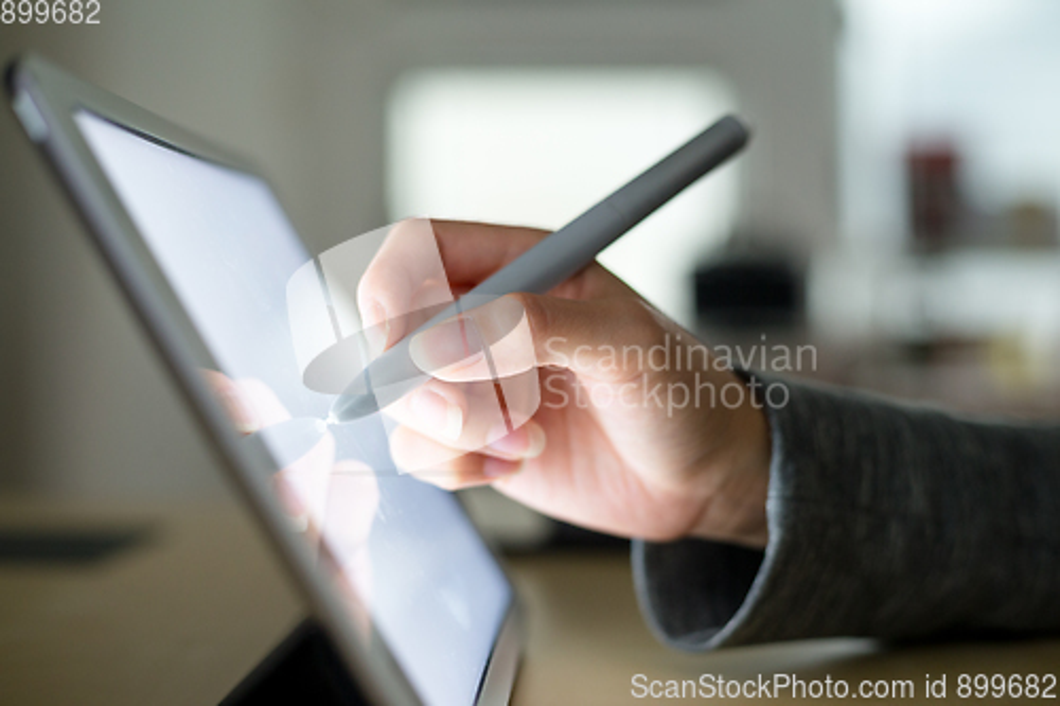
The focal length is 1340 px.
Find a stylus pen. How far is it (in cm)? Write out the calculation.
Location: (554, 255)
Opposite edges: (329, 416), (740, 124)
Size in the image = sqrt((740 - 329)^2 + (416 - 124)^2) = 504 px
True size: about 13.5 cm
Distance = focal length * true size / size in the image = 1340 * 13.5 / 504 = 35.9 cm
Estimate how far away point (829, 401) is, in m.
0.400
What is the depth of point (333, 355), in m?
0.309
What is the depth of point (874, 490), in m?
0.394
